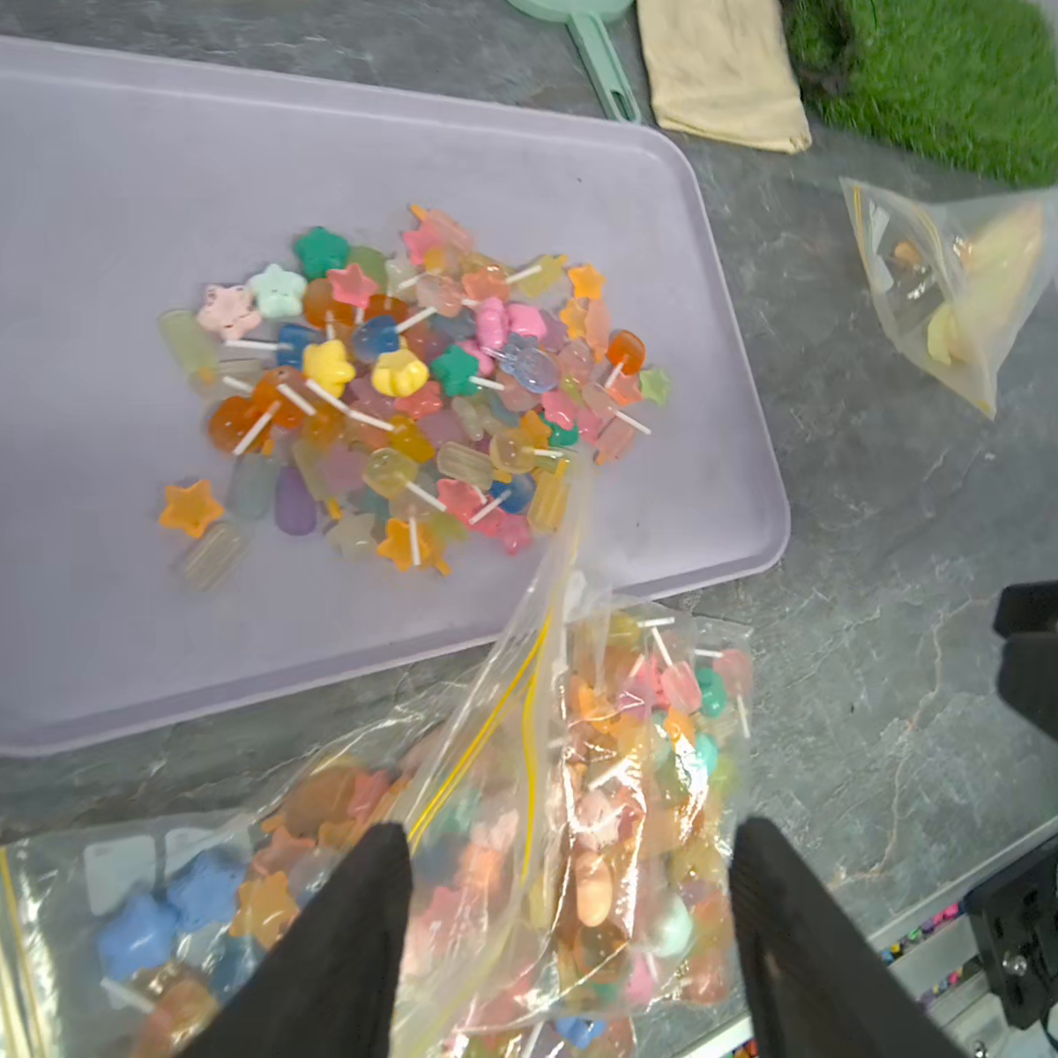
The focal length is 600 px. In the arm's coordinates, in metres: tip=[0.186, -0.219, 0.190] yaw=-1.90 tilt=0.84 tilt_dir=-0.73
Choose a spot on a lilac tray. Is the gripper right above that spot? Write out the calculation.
Lilac tray: pixel (95, 182)
Where the gripper would land: (390, 766)
Gap right in the image ~ -0.140 m
Gap up in the image ~ 0.222 m
Image right, in the arm's axes = (cos(yaw), sin(yaw)) = (cos(-1.90), sin(-1.90)) = (-0.323, -0.946)
Image up, in the arm's axes = (-sin(yaw), cos(yaw)) = (0.946, -0.323)
Move = gap right * image right + gap up * image up = -0.140 * (-0.323, -0.946) + 0.222 * (0.946, -0.323) = (0.255, 0.061) m
Goal = tip + move = (0.186, -0.219) + (0.255, 0.061) = (0.441, -0.158) m
Length of the move = sqrt(0.255**2 + 0.061**2) = 0.262 m
Lined up (within 0.02 m)? 0.262 >= 0.02, so no
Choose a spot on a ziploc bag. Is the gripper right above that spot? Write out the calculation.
Ziploc bag: pixel (959, 262)
Where the gripper would land: (390, 766)
Gap right in the image ~ 0.316 m
Gap up in the image ~ 0.274 m
Image right, in the arm's axes = (cos(yaw), sin(yaw)) = (cos(-1.90), sin(-1.90)) = (-0.323, -0.946)
Image up, in the arm's axes = (-sin(yaw), cos(yaw)) = (0.946, -0.323)
Move = gap right * image right + gap up * image up = 0.316 * (-0.323, -0.946) + 0.274 * (0.946, -0.323) = (0.157, -0.387) m
Goal = tip + move = (0.186, -0.219) + (0.157, -0.387) = (0.343, -0.606) m
Length of the move = sqrt(0.157**2 + (-0.387)**2) = 0.418 m
Lined up (within 0.02 m)? 0.418 >= 0.02, so no
